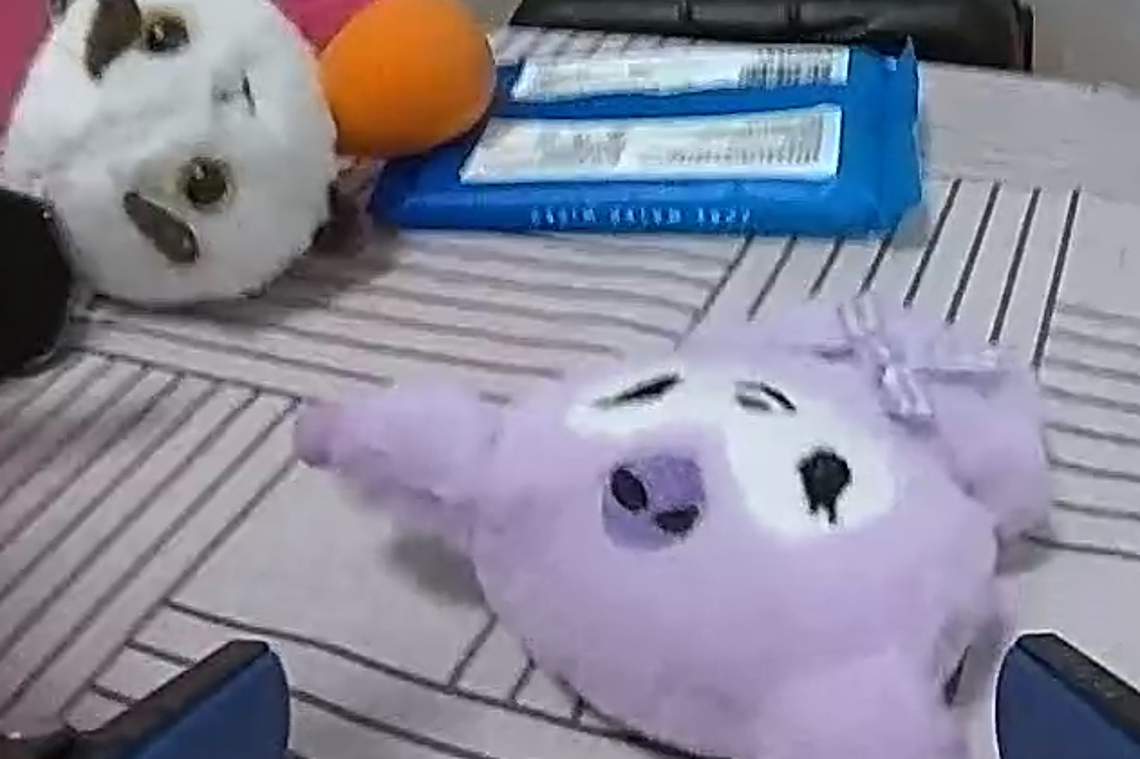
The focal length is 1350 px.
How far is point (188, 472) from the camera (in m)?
0.25
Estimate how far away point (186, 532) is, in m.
0.23
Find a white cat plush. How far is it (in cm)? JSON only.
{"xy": [172, 123], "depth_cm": 26.0}
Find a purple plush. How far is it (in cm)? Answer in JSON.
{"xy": [754, 532], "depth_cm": 17.1}
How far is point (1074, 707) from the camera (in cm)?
12.1
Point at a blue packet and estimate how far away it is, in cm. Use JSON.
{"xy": [674, 141], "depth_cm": 32.9}
